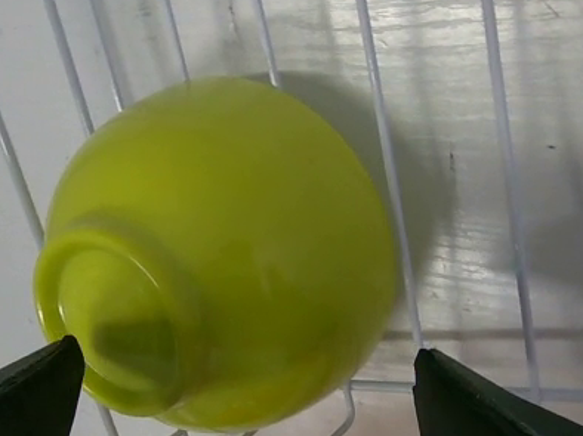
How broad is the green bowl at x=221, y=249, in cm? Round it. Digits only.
9
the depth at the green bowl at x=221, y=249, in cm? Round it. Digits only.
13
